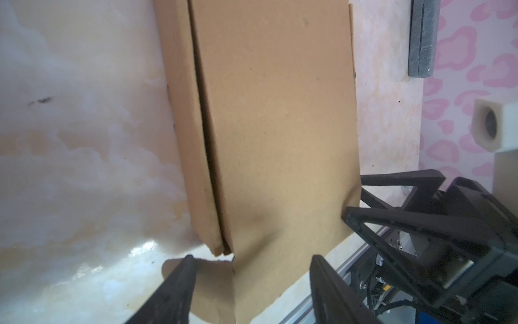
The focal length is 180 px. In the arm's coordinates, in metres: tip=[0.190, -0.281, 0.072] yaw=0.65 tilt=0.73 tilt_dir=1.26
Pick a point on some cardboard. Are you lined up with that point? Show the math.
Cardboard: at (258, 60)
Where the gripper would land if it went straight down: (242, 259)
Gap right in the image ≈ 0.012 m
Gap up in the image ≈ 0.102 m
Image right, in the arm's axes = (cos(yaw), sin(yaw)) = (cos(0.65), sin(0.65)) = (0.796, 0.605)
Image up, in the arm's axes = (-sin(yaw), cos(yaw)) = (-0.605, 0.796)
Move = gap right × image right + gap up × image up = 0.012 × (0.796, 0.605) + 0.102 × (-0.605, 0.796) = (-0.052, 0.088) m
New position = tip + move = (0.190, -0.281) + (-0.052, 0.088) = (0.138, -0.193) m
Distance to move = √((-0.052)² + 0.088²) = 0.102 m
Lined up (within 0.02 m)? 0.102 ≥ 0.02, so no
